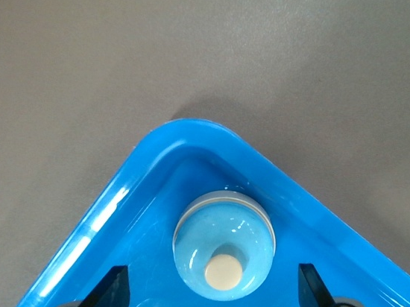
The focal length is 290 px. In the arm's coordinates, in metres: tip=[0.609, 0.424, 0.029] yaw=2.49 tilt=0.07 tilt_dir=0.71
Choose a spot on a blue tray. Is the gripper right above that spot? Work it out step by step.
Blue tray: at (112, 208)
Going straight down, the gripper lands at: (213, 269)
Gap right in the image: about -0.052 m
Gap up in the image: about 0.038 m
Image right, in the arm's axes = (cos(yaw), sin(yaw)) = (cos(2.49), sin(2.49)) = (-0.795, 0.606)
Image up, in the arm's axes = (-sin(yaw), cos(yaw)) = (-0.606, -0.795)
Move = gap right * image right + gap up * image up = -0.052 * (-0.795, 0.606) + 0.038 * (-0.606, -0.795) = (0.018, -0.062) m
Goal = tip + move = (0.609, 0.424) + (0.018, -0.062) = (0.627, 0.362) m
Length of the move = sqrt(0.018^2 + (-0.062)^2) = 0.065 m
Lined up (within 0.02 m)? 0.065 >= 0.02, so no
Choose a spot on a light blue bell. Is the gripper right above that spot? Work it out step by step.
Light blue bell: at (224, 246)
Going straight down, the gripper lands at: (213, 269)
Gap right in the image: about 0.007 m
Gap up in the image: about 0.017 m
Image right, in the arm's axes = (cos(yaw), sin(yaw)) = (cos(2.49), sin(2.49)) = (-0.795, 0.606)
Image up, in the arm's axes = (-sin(yaw), cos(yaw)) = (-0.606, -0.795)
Move = gap right * image right + gap up * image up = 0.007 * (-0.795, 0.606) + 0.017 * (-0.606, -0.795) = (-0.016, -0.009) m
Goal = tip + move = (0.609, 0.424) + (-0.016, -0.009) = (0.593, 0.415) m
Length of the move = sqrt((-0.016)^2 + (-0.009)^2) = 0.018 m
Lined up (within 0.02 m)? 0.018 < 0.02, so yes
